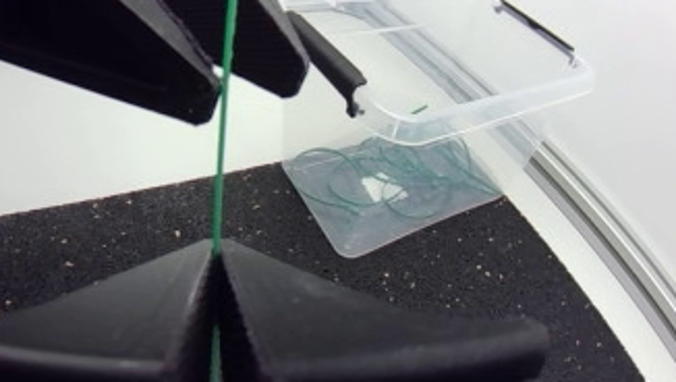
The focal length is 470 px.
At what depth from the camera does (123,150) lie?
1.516 ft

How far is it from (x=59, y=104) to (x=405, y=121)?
43.2 centimetres

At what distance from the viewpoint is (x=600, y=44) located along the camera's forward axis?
0.494m

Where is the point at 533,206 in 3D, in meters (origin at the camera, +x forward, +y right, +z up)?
(0.549, 0.244, -0.025)

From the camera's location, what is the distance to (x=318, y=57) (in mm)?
313

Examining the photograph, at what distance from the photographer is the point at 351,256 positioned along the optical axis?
425 millimetres

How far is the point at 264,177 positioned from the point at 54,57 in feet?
1.245

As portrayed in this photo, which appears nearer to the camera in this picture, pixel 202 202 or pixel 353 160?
pixel 353 160

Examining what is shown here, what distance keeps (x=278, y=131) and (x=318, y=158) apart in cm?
15.1

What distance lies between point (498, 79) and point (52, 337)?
53.9 cm

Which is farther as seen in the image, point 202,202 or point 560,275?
point 560,275

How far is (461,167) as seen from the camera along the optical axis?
0.424 meters

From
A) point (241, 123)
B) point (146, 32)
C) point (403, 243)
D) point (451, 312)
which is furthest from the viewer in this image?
point (241, 123)

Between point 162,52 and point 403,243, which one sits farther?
point 403,243

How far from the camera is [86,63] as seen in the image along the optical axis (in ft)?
0.307

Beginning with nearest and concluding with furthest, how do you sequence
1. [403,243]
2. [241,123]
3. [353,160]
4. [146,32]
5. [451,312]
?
[146,32] → [353,160] → [451,312] → [403,243] → [241,123]

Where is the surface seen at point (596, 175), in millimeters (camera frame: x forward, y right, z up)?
(549, 340, 8)

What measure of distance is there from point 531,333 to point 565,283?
18.71 inches

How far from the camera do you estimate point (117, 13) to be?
80 millimetres

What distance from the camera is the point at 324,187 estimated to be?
1.365 feet

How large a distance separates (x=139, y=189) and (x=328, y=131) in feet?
0.630

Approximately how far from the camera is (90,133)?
18.44 inches

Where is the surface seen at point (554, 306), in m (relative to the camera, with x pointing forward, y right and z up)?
(0.434, 0.223, -0.119)
